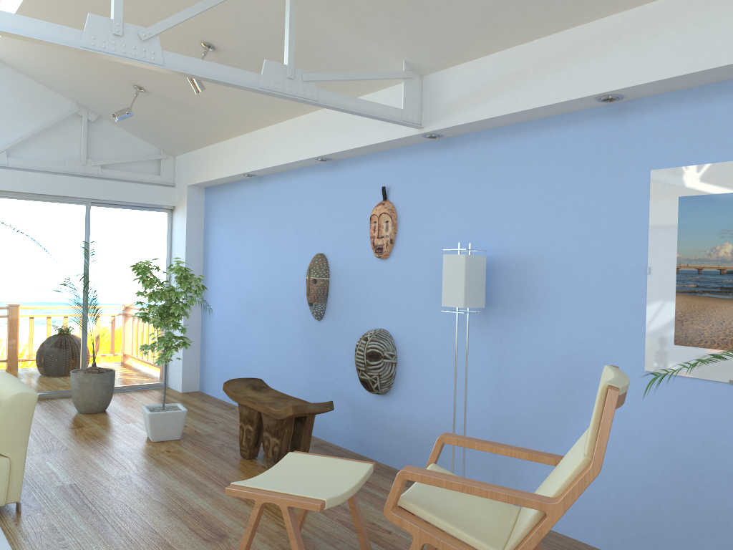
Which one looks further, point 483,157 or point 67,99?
point 67,99

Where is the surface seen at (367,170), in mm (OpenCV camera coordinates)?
(8, -768, 4648)

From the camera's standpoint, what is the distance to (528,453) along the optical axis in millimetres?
2731

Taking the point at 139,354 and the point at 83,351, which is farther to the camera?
the point at 139,354

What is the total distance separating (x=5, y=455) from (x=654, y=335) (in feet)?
10.9

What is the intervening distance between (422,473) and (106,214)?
212 inches

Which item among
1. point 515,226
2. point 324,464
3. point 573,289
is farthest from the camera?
point 515,226

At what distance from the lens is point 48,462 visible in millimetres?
4255

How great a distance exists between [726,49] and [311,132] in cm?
301

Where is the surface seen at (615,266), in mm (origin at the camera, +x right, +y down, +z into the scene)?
(1216, -44, 3102)

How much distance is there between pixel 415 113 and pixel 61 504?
119 inches

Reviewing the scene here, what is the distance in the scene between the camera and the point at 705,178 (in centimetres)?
277

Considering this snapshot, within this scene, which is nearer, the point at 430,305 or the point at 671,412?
the point at 671,412

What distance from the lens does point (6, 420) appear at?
330 cm

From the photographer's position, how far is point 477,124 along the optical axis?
144 inches

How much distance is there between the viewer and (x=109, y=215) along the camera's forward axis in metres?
6.65

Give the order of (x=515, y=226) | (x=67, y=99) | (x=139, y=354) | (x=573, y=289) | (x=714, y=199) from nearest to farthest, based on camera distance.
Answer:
(x=714, y=199)
(x=573, y=289)
(x=515, y=226)
(x=67, y=99)
(x=139, y=354)

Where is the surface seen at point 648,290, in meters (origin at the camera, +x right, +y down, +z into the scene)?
(1.31, 0.07, 2.96)

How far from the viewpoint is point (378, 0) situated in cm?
336

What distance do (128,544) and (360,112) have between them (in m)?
2.54

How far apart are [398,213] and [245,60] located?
152 cm

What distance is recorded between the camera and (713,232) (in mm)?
2741

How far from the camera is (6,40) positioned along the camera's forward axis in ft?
17.9
